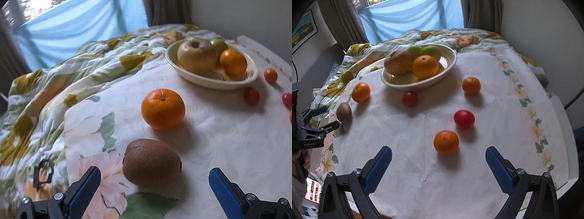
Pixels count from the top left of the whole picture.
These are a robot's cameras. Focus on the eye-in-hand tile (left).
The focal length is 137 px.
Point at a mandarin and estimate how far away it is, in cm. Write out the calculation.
Location: (163, 109)
Edges: (141, 113), (184, 105)
Span in pixels = √((184 − 141)² + (113 − 105)²) = 44 px
Physical span ≈ 5.5 cm
Depth = focal length × physical span / span in pixels = 137 × 5.5 / 44 = 17.1 cm
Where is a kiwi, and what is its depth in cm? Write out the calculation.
Location: (152, 162)
Edges: (123, 159), (181, 169)
Span in pixels = √((181 − 123)² + (169 − 159)²) = 59 px
Physical span ≈ 6.1 cm
Depth = focal length × physical span / span in pixels = 137 × 6.1 / 59 = 14.2 cm
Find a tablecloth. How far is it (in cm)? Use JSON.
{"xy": [234, 138], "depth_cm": 16.8}
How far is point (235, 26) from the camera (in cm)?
68.5
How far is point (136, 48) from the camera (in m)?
0.736
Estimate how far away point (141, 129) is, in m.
0.196
